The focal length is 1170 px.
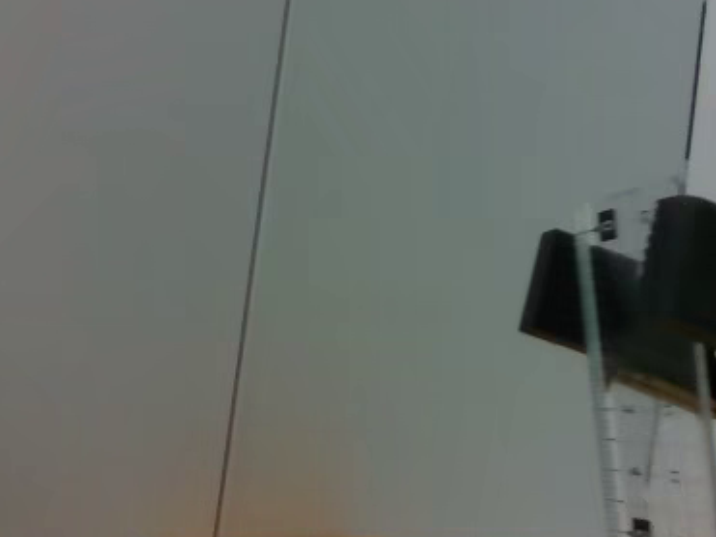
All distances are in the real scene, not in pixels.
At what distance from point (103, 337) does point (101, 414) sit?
0.100ft

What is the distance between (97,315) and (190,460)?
0.266 ft

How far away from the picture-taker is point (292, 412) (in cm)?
54.0

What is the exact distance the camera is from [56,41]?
43.3 centimetres

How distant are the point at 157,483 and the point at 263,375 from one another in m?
0.071

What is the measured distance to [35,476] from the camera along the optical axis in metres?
0.438

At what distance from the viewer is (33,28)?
42.5cm

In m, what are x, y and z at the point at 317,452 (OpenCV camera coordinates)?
(-0.019, 0.087, 0.554)

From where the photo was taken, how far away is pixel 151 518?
18.97 inches

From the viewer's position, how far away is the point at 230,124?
0.499 metres

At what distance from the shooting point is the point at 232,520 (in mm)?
516

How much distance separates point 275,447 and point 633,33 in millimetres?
376

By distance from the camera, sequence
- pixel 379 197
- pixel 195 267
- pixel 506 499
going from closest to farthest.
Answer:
pixel 195 267 → pixel 379 197 → pixel 506 499

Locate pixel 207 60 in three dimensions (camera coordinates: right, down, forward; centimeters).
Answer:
(-6.3, -8.7, 48.7)

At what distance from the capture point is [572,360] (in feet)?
2.370

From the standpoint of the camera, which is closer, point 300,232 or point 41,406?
point 41,406

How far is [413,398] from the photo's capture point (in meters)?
0.607

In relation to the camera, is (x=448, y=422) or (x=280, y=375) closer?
(x=280, y=375)

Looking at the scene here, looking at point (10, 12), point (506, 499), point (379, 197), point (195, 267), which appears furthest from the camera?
point (506, 499)

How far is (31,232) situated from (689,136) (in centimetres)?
52.1

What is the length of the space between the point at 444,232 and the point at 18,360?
25.9cm

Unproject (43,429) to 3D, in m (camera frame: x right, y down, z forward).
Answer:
(-0.119, 0.061, 0.440)

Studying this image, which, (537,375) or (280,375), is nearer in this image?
(280,375)
